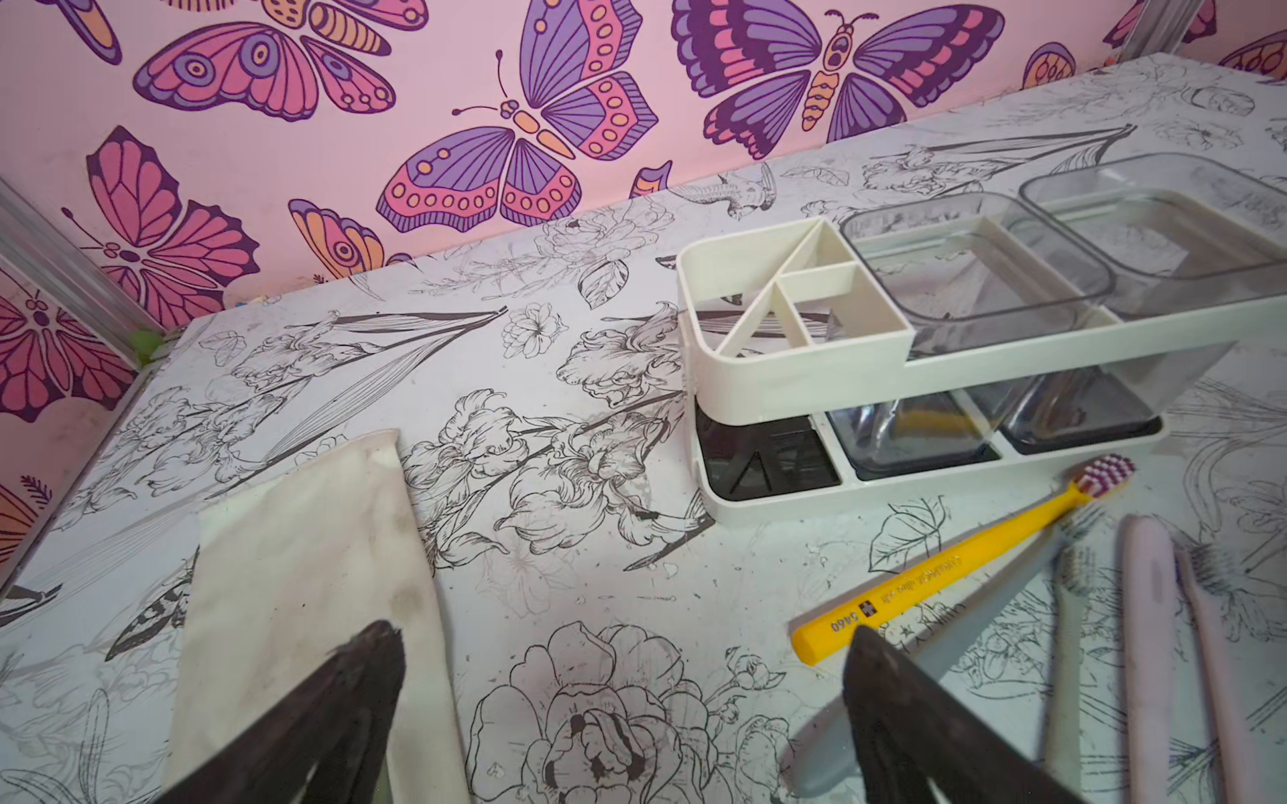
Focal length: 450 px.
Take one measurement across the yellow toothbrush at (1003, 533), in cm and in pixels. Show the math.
Real size ≈ 18.3 cm
Edges: (795, 652), (1131, 461)
Apparent size = √((1131 − 795)² + (652 − 461)²) = 386 px
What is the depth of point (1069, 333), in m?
0.170
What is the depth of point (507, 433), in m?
0.305
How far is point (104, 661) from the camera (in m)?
0.246
